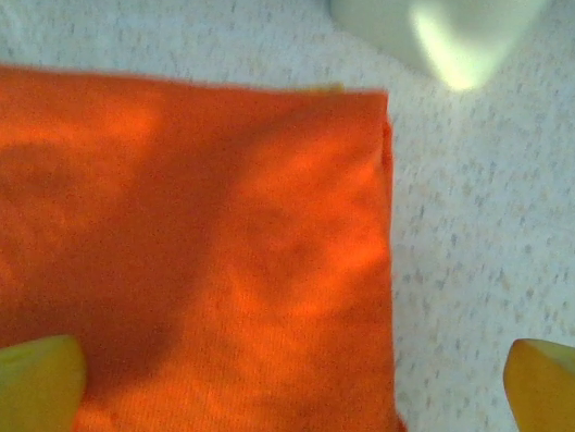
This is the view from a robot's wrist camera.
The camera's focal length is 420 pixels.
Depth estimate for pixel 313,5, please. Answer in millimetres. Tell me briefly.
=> Looking through the camera, pixel 313,5 is about 289 millimeters away.
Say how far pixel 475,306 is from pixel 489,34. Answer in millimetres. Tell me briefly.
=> The Euclidean distance from pixel 475,306 to pixel 489,34 measures 139 millimeters.
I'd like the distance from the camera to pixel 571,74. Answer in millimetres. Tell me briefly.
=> Pixel 571,74 has a depth from the camera of 275 millimeters.
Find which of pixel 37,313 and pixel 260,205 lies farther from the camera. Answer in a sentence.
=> Out of pixel 37,313 and pixel 260,205, the one further from the camera is pixel 260,205.
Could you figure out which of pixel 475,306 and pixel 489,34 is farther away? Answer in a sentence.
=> Between pixel 475,306 and pixel 489,34, the one lying at greater depth is pixel 489,34.
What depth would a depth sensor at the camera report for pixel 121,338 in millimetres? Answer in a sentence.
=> The distance between the camera and pixel 121,338 comes out to 107 millimeters.
